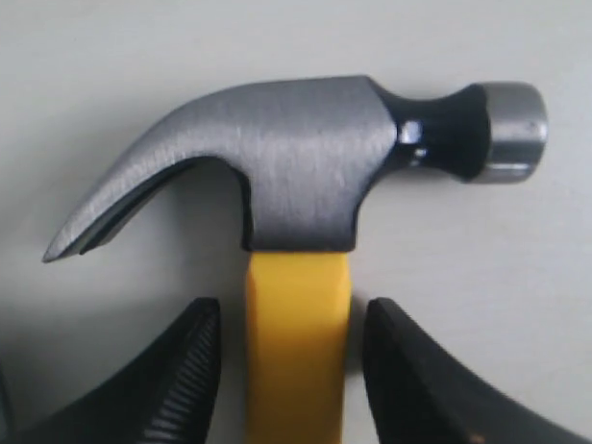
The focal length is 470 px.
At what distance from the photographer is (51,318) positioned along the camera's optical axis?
13.4 cm

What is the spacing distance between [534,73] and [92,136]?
12.1 cm

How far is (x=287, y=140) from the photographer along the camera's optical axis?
0.099 meters

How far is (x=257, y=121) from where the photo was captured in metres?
0.098

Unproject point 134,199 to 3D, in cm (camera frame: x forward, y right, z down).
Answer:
(10.4, -3.6, -0.5)

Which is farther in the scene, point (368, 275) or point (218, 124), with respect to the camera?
point (368, 275)

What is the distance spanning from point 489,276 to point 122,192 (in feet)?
0.318

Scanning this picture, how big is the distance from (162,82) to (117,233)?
0.042m

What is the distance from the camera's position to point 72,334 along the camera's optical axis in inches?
5.31

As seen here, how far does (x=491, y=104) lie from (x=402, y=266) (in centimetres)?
4.9

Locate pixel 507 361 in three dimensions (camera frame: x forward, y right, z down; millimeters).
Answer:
(134, 58, 38)

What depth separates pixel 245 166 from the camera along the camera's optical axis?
0.099 m

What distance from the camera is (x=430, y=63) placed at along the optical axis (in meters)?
0.127

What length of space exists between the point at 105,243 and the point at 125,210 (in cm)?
2.2

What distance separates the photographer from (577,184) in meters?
0.130

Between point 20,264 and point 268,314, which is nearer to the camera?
point 268,314

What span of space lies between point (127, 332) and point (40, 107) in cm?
6.6

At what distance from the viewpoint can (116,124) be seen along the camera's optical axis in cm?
12.8

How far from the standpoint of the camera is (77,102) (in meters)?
0.127

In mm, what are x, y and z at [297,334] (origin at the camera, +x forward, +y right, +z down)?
(104, 0, 24)
